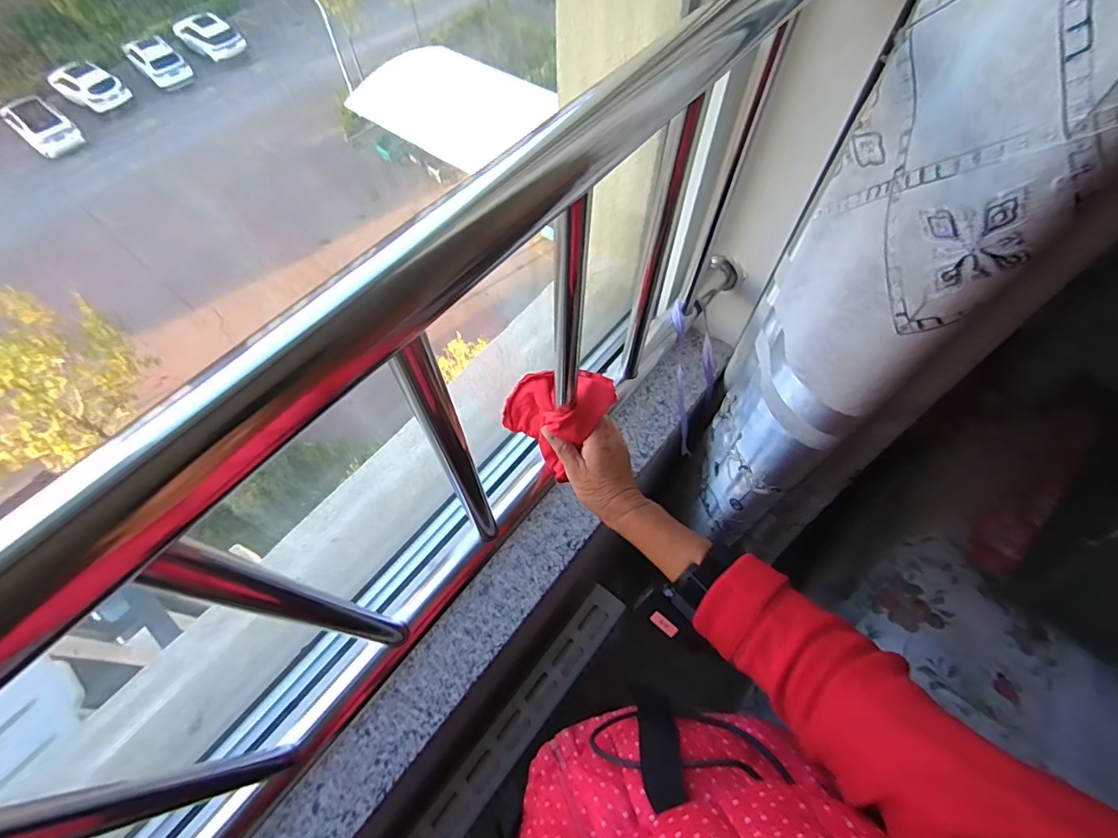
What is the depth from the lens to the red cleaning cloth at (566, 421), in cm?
52.6
